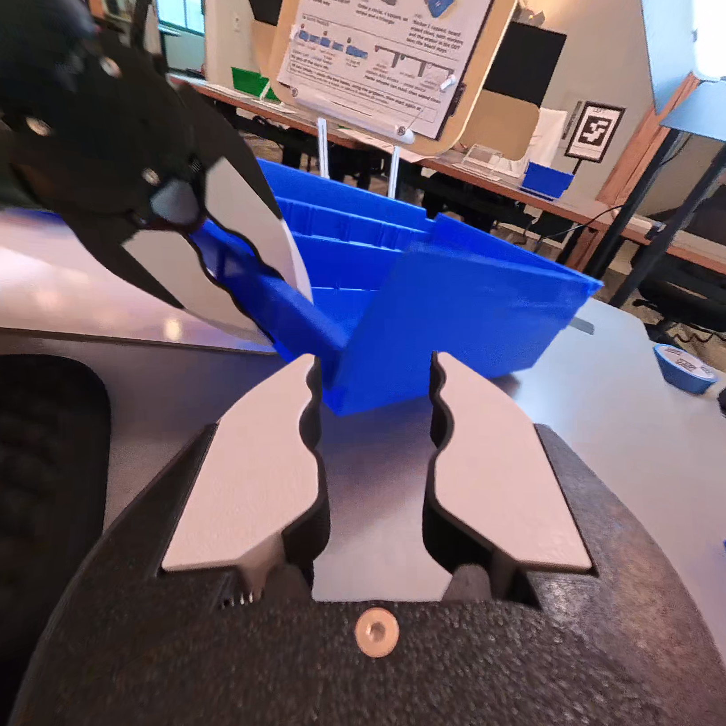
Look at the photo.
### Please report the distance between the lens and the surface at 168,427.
I'd say 236 millimeters.

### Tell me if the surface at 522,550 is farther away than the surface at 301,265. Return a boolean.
false

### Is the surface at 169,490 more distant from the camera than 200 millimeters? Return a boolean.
false

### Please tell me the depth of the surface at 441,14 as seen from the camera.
Roughly 501 millimeters.

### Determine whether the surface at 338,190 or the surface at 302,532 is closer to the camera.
The surface at 302,532.

